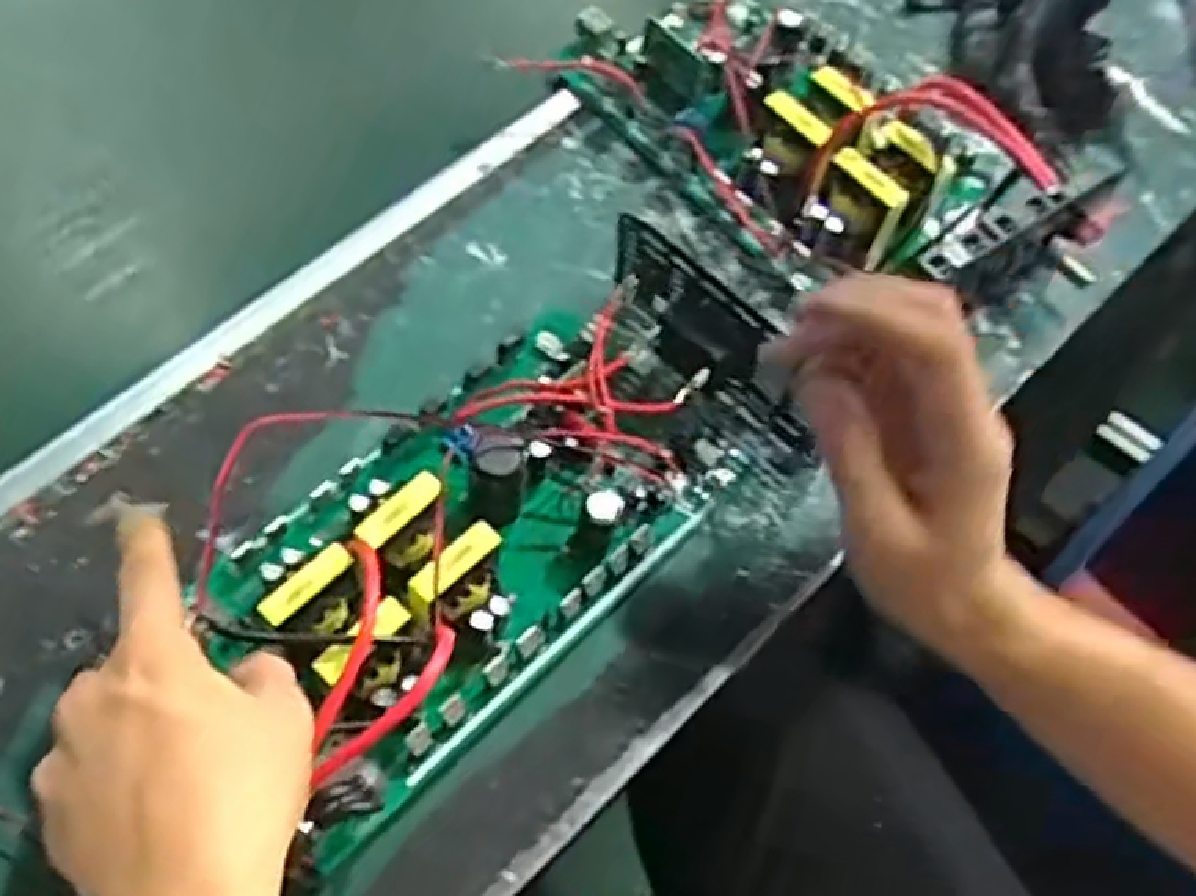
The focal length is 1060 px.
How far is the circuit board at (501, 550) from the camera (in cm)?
44.4
